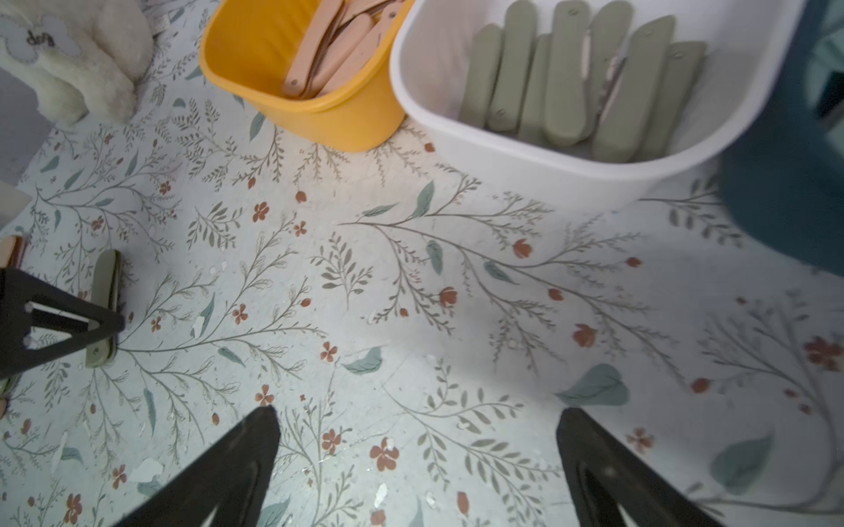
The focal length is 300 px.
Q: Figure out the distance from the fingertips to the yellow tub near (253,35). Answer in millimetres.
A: 306 millimetres
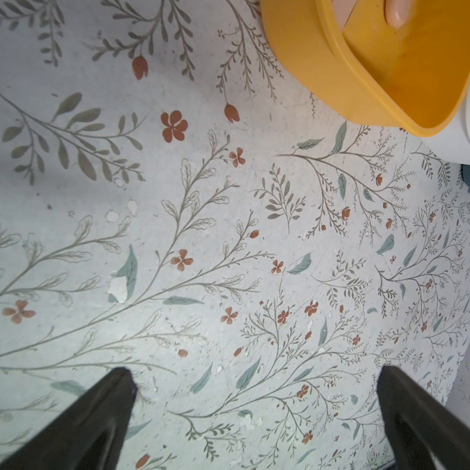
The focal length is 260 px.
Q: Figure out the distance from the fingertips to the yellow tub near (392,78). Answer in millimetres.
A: 250 millimetres
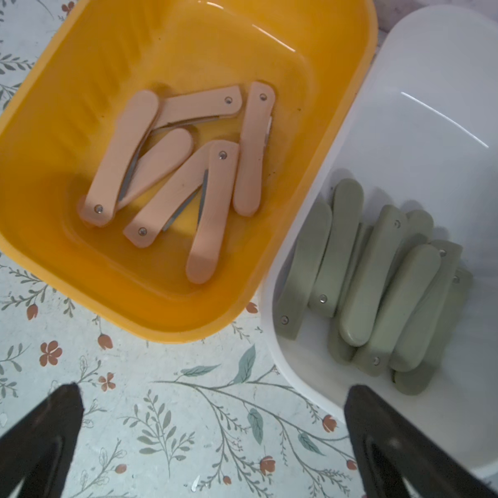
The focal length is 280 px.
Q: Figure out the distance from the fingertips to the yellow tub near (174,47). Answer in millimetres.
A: 243 millimetres
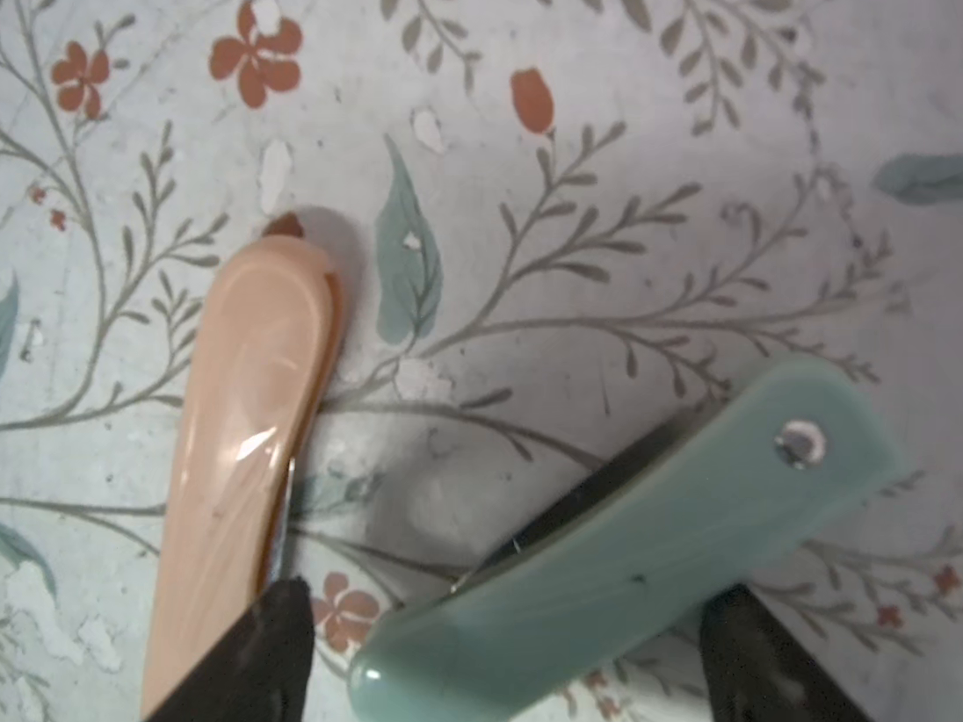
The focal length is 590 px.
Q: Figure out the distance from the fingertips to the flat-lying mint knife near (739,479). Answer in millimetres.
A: 42 millimetres
